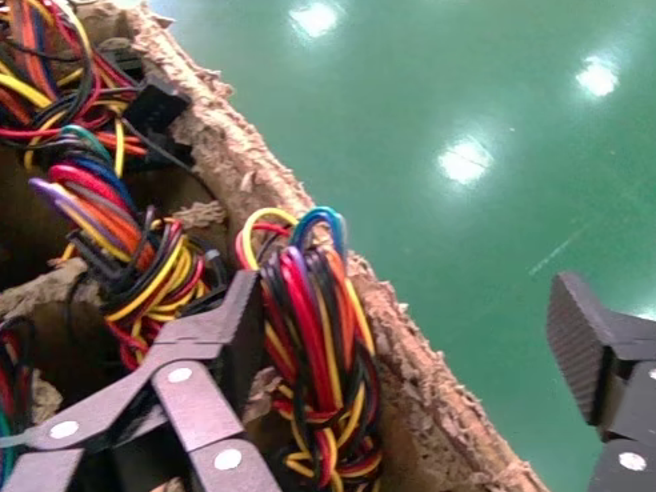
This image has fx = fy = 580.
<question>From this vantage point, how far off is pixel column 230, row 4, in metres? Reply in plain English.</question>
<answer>Approximately 1.79 m.</answer>
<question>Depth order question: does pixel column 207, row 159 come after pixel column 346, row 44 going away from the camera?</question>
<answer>No.</answer>
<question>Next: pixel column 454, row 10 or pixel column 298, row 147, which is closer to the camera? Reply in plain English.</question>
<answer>Pixel column 298, row 147.</answer>
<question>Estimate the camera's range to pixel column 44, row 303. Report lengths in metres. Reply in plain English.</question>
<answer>0.20 m, roughly.</answer>
